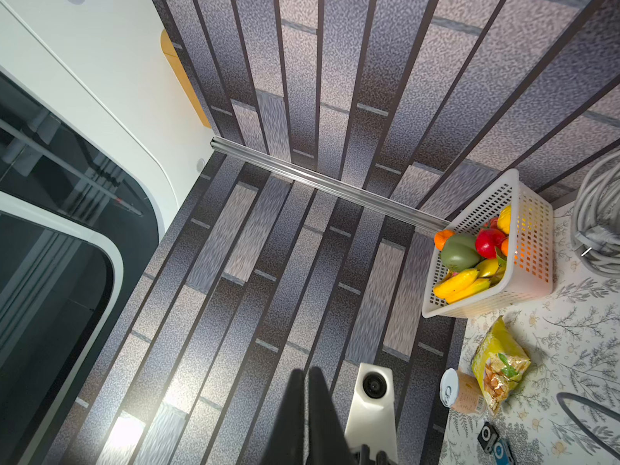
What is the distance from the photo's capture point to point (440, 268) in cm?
79.8

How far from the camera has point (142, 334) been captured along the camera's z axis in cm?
76.3

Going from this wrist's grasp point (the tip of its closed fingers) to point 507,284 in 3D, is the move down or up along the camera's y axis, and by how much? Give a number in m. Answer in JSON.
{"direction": "down", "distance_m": 0.031}

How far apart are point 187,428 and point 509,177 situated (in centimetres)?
98.5

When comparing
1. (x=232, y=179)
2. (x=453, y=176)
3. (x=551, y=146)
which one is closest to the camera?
(x=551, y=146)

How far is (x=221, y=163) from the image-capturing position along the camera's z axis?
3.109 feet

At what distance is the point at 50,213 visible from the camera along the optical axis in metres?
1.48

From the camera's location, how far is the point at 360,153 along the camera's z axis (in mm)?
724

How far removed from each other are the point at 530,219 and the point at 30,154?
7.556ft

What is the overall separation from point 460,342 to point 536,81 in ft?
2.05

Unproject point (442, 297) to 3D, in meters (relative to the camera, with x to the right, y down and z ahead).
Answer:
(0.350, 0.162, 0.701)

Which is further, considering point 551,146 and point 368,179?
point 368,179

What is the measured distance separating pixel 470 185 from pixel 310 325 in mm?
555

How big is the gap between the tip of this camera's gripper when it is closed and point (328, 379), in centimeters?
72.4

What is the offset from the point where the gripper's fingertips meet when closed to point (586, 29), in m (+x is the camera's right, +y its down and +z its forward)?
(0.355, -0.294, 0.250)

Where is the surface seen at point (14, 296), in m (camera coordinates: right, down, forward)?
(-2.075, 0.417, 1.761)

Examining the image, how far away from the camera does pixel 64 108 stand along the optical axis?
4.533ft

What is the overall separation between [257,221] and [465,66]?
2.149 feet

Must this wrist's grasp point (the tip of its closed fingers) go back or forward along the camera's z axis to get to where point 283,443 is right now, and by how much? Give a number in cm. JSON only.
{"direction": "back", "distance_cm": 3.3}

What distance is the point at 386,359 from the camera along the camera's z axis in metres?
0.75

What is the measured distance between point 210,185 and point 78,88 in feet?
3.96

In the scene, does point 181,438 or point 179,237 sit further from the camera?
point 179,237

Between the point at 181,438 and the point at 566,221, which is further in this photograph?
the point at 181,438

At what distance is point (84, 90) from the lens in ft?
4.73

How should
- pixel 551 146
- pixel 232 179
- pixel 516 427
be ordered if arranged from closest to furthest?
pixel 516 427
pixel 551 146
pixel 232 179

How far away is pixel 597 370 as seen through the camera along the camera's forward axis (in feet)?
1.22

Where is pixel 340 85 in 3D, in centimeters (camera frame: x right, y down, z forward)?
(6.5, -29.4, 56.2)
